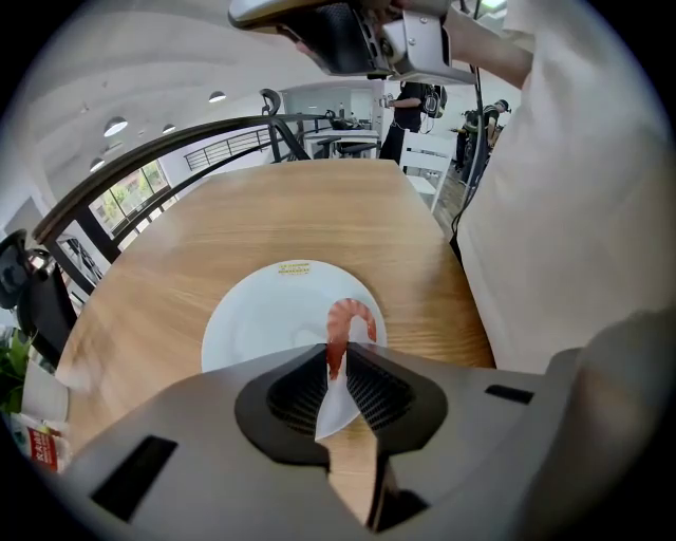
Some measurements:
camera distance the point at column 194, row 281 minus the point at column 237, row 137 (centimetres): -446
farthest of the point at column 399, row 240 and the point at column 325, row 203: point at column 325, row 203
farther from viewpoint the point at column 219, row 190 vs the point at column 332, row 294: point at column 219, row 190
